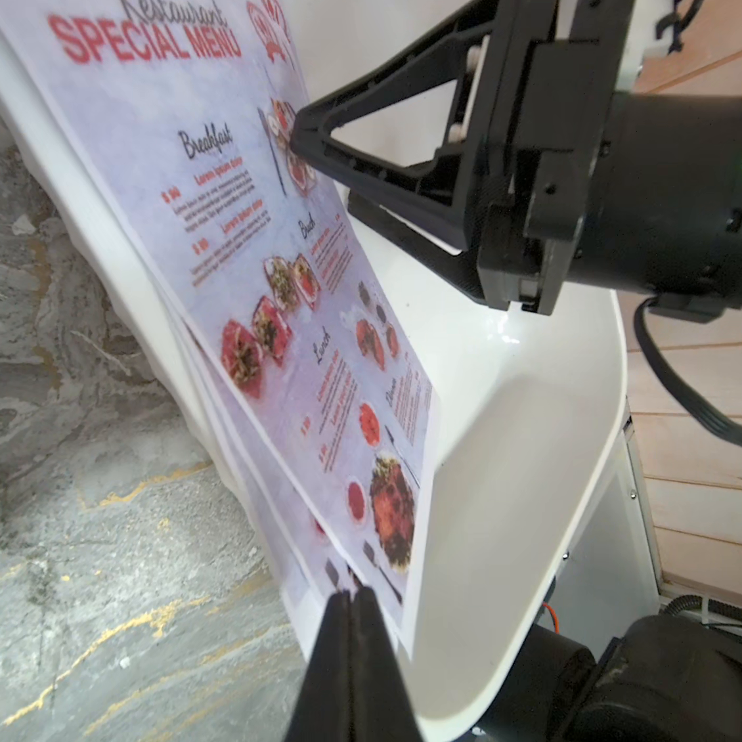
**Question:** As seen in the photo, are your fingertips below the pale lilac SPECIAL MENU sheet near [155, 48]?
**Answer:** Yes

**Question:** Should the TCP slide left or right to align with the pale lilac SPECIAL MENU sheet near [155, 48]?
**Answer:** Left

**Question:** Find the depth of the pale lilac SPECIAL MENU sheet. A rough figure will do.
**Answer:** Approx. 114 mm

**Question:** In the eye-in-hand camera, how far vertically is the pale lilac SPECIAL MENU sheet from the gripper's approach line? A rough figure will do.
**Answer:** 103 mm up

